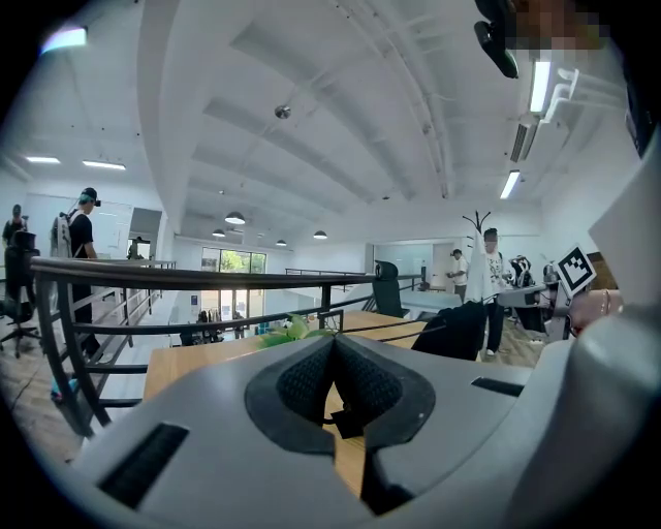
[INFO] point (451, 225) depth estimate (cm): 396.1
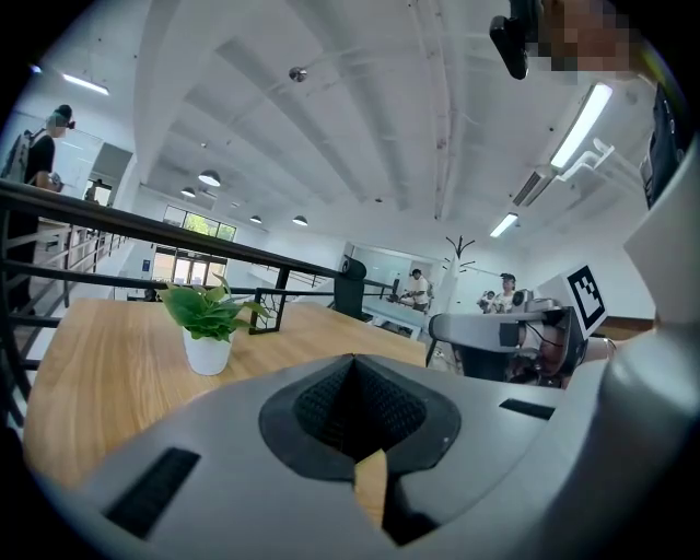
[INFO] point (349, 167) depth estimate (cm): 387.7
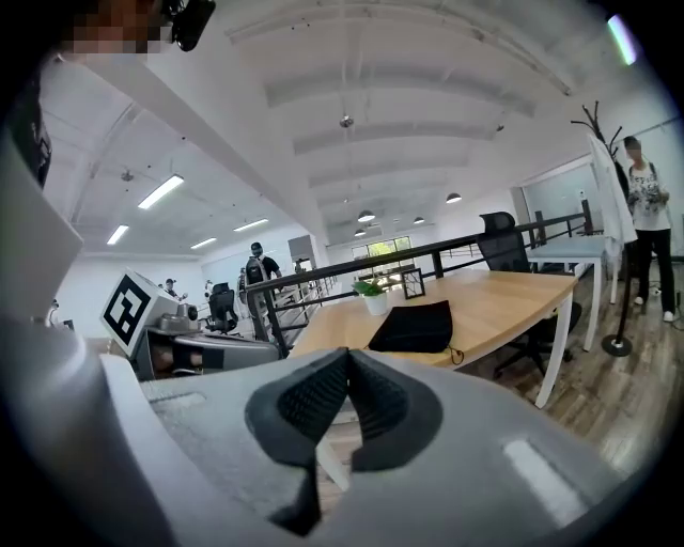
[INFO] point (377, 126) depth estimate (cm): 276.4
